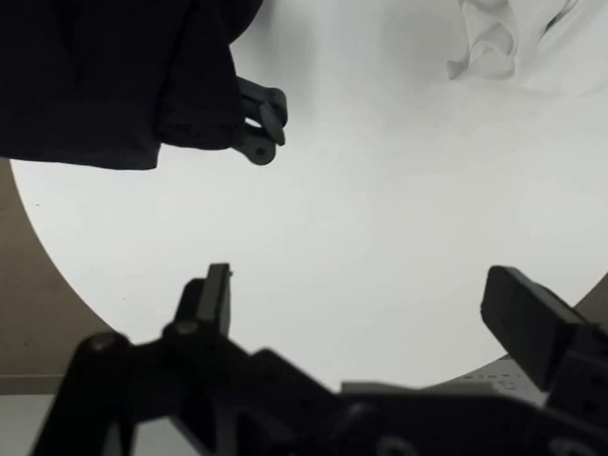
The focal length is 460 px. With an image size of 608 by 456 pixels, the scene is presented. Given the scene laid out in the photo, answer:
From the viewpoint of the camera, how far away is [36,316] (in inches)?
64.32

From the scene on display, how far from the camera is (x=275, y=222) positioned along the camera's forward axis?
688 millimetres

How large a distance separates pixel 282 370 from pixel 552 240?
2.317 feet

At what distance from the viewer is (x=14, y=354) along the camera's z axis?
171.8 cm

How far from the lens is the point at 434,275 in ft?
2.412

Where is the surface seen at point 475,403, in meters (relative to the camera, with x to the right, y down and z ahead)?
(0.035, 0.036, 0.098)

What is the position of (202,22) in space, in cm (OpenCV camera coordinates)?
(-7.4, -15.0, 33.5)

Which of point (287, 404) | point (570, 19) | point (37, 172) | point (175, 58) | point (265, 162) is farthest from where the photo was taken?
point (37, 172)

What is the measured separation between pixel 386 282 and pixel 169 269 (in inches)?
13.58

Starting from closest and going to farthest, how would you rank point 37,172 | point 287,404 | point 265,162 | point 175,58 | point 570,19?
point 287,404 → point 175,58 → point 265,162 → point 570,19 → point 37,172

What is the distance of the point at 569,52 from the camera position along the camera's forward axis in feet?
1.734

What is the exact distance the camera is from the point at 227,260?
0.721 m

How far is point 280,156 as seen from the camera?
2.081 ft

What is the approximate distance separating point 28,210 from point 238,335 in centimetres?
38.9

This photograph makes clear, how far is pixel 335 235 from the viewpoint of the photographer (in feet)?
2.293

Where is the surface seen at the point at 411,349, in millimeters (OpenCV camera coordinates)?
(184, 210, 815)

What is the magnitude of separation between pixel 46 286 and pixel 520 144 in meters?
1.552

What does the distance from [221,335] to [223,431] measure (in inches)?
0.94

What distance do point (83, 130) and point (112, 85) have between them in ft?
0.138

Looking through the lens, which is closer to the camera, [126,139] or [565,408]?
[565,408]

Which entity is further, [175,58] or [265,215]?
[265,215]

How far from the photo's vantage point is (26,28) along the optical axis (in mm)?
284
